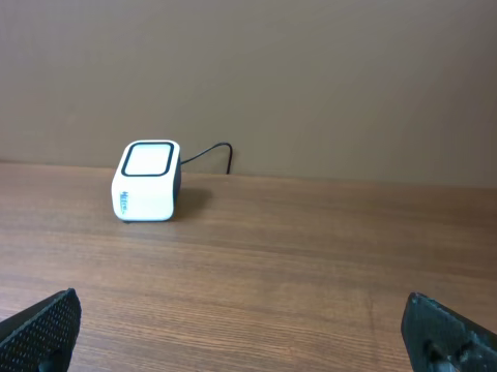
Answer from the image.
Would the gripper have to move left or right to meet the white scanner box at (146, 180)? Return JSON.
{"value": "left"}
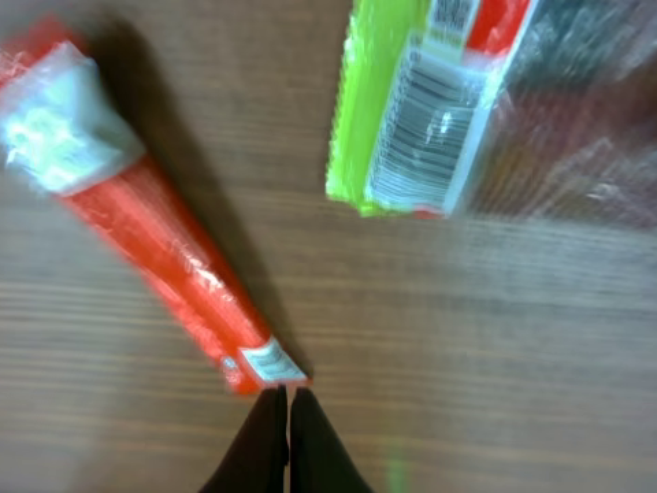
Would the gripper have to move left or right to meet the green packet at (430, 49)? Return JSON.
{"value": "right"}
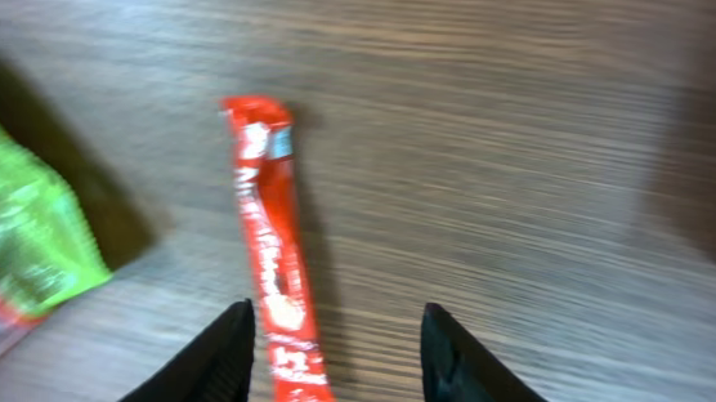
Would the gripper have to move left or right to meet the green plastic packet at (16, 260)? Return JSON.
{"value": "left"}
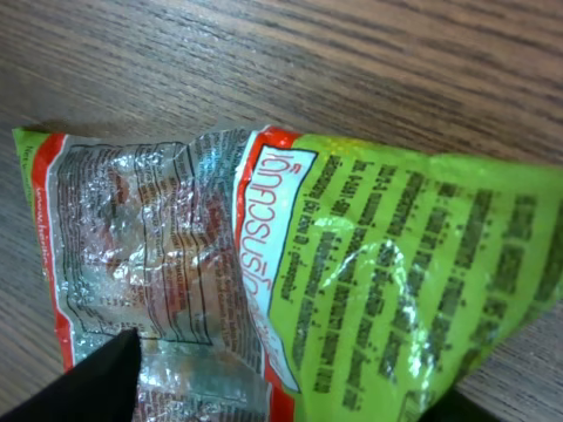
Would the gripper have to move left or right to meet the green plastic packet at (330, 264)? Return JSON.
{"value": "right"}
